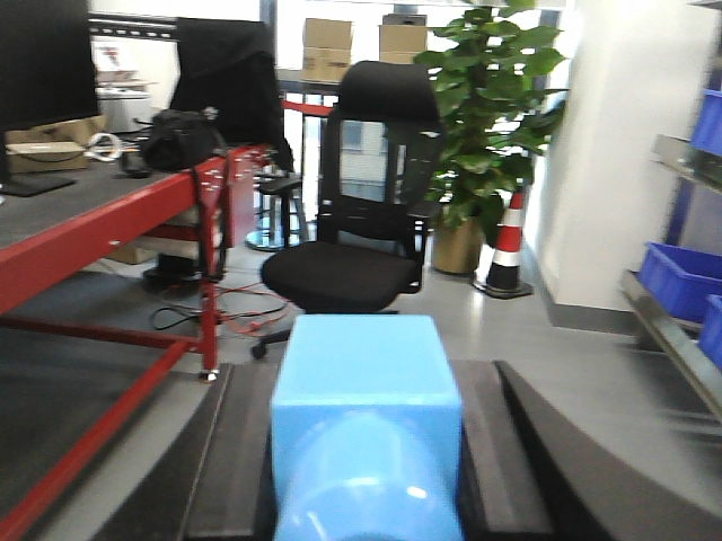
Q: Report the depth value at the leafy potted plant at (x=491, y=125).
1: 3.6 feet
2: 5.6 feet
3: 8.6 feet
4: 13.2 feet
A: 3: 8.6 feet
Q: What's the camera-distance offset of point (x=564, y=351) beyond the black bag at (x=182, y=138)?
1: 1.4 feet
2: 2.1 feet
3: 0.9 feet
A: 2: 2.1 feet
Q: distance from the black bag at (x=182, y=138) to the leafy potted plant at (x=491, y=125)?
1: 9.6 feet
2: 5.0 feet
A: 2: 5.0 feet
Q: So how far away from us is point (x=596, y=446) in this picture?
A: 0.3 feet.
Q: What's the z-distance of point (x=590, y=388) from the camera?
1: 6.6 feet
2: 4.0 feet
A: 1: 6.6 feet
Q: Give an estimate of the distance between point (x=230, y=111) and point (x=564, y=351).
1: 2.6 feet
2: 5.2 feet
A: 2: 5.2 feet
